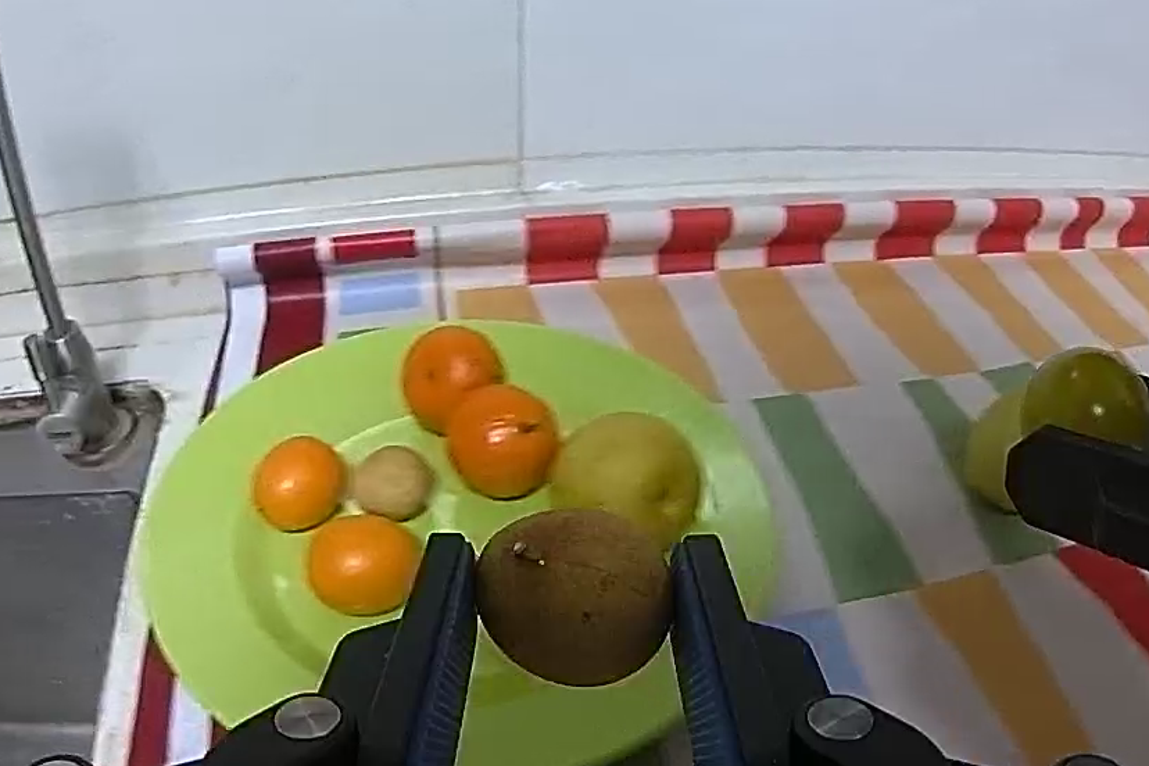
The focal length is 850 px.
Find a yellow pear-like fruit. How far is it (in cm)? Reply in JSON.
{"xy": [630, 475], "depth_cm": 26.8}
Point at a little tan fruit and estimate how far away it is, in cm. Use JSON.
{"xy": [393, 483], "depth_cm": 29.2}
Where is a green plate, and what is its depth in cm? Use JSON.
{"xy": [250, 622], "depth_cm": 25.2}
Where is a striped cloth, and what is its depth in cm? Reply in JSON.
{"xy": [859, 355], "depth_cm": 40.4}
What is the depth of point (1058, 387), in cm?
14.3
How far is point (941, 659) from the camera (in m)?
0.256
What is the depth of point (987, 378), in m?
0.390
